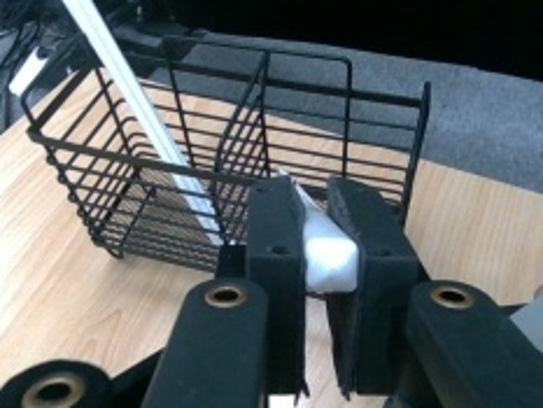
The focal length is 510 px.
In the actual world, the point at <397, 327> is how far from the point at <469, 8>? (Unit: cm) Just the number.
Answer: 113.6
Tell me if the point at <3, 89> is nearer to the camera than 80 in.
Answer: yes
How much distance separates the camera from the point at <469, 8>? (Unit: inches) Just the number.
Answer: 41.8
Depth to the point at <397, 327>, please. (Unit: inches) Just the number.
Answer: 3.3
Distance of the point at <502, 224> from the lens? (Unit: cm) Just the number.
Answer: 37.4
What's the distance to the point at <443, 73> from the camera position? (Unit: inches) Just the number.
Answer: 58.2
